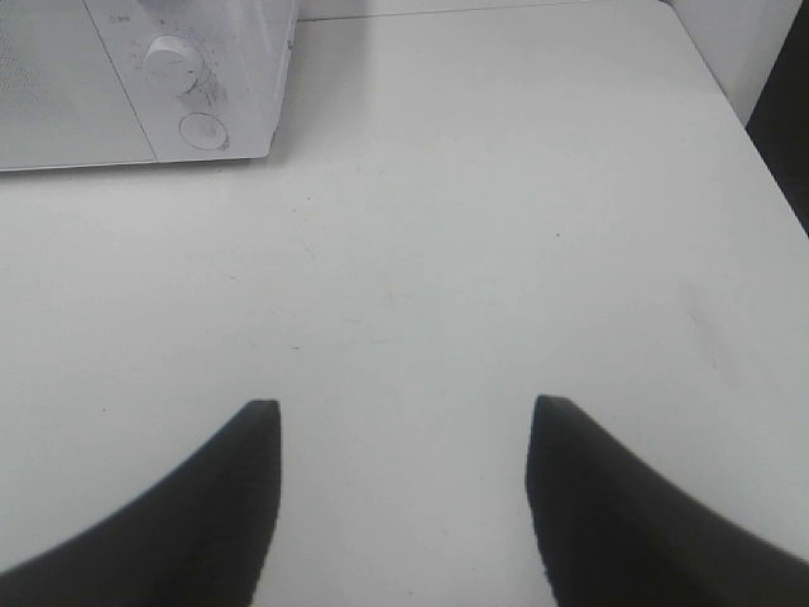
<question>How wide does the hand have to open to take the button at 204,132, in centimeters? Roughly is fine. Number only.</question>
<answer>4</answer>
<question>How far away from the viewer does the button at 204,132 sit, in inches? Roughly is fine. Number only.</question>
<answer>20</answer>
